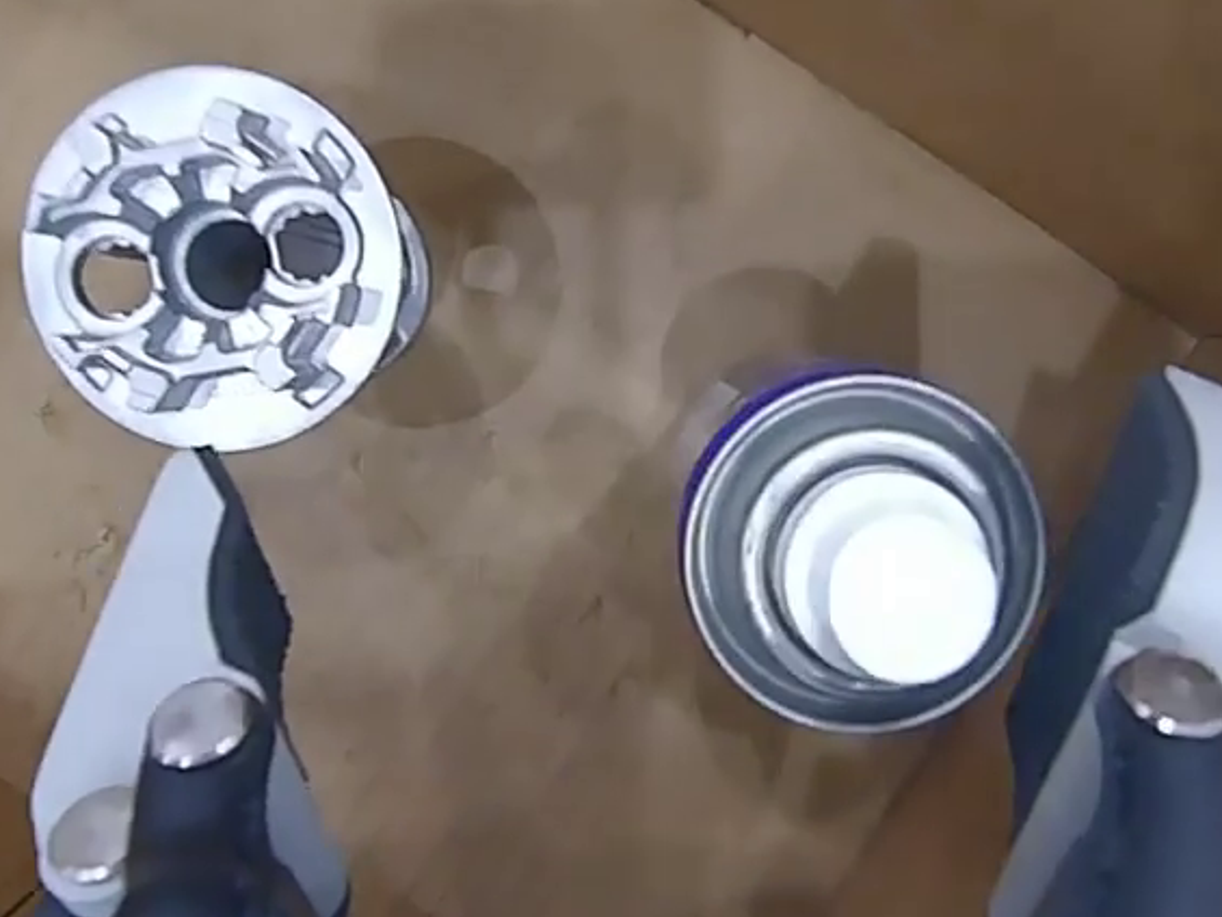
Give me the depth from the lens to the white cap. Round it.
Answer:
11 cm from the camera.
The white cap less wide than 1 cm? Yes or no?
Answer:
No
